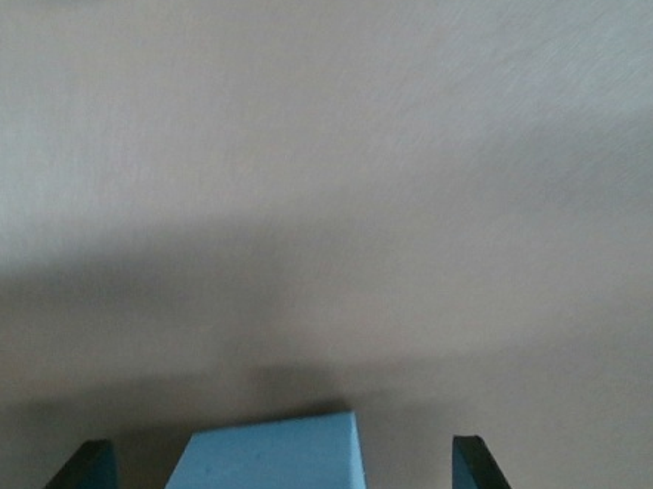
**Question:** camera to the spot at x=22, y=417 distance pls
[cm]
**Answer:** 21 cm

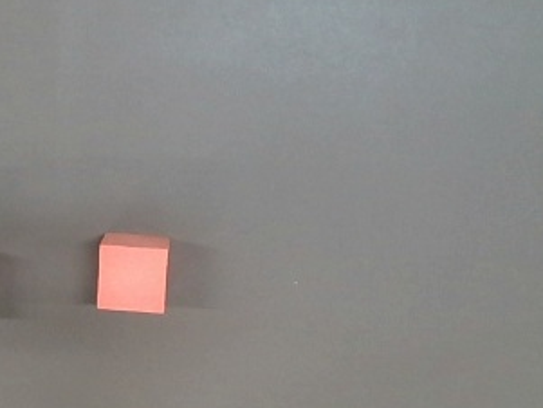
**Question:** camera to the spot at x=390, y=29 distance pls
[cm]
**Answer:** 67 cm

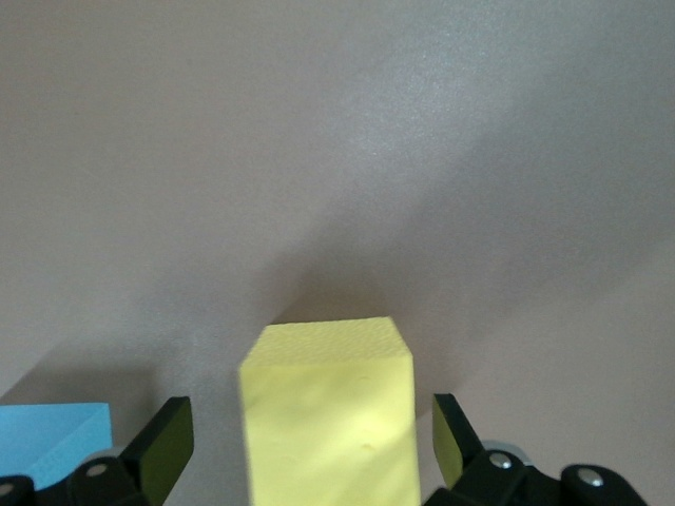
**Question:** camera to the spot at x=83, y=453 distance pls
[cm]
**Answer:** 18 cm

